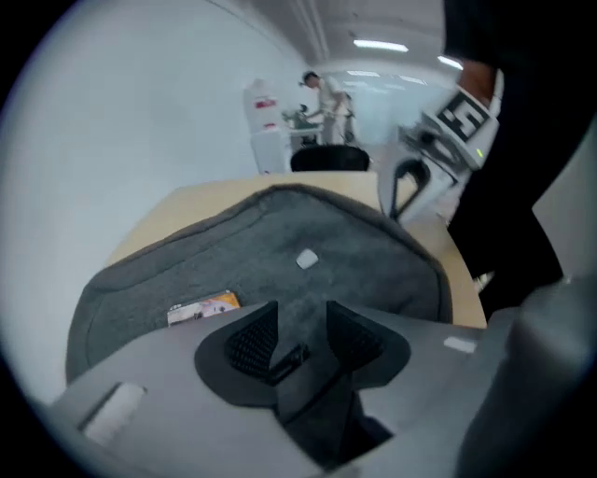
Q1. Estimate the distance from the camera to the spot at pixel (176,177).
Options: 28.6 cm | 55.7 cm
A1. 55.7 cm

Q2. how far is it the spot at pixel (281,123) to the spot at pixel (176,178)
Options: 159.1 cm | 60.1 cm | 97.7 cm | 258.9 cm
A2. 97.7 cm

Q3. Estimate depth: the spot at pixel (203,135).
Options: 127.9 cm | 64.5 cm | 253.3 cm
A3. 64.5 cm

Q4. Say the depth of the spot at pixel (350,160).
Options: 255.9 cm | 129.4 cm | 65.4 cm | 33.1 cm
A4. 65.4 cm

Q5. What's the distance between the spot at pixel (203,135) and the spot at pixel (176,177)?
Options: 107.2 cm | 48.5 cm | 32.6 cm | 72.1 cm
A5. 32.6 cm

